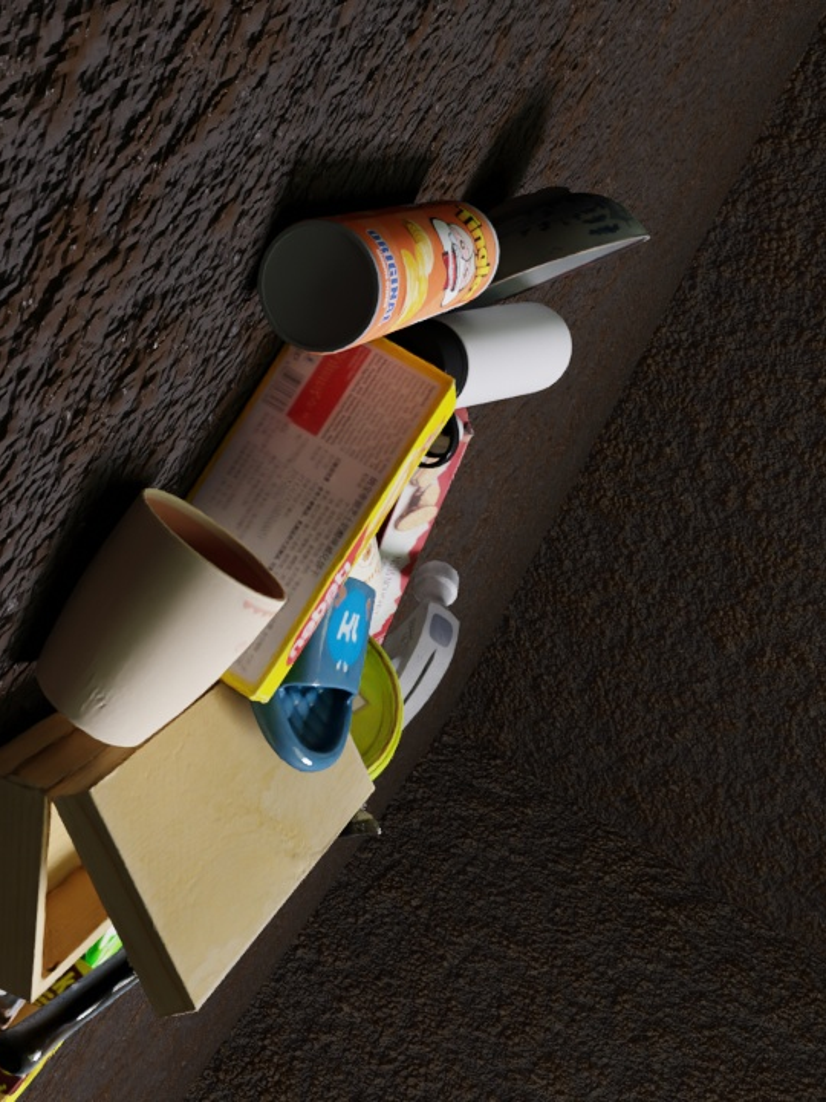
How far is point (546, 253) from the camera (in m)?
0.957
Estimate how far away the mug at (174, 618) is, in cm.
68.0
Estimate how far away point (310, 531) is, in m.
0.734
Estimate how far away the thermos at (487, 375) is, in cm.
99.0
